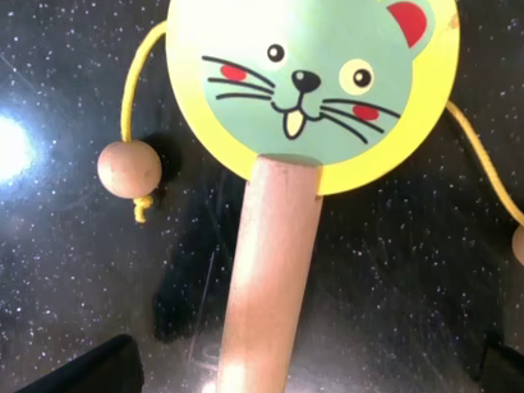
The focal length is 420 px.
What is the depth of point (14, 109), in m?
0.097
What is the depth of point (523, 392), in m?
0.080
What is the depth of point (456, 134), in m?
0.087
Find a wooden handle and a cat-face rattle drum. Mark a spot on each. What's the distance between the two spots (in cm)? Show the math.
Wooden handle: pixel (283, 202), depth ≈ 8.4 cm
Cat-face rattle drum: pixel (313, 66), depth ≈ 7.9 cm
Difference in the image plane ≈ 2.6 cm
Depth difference = 8.4 - 7.9 = 0.5 cm
Straight-line distance = √(difference in the image plane² + depth difference²) = √(2.6² + 0.5²) = 2.6 cm
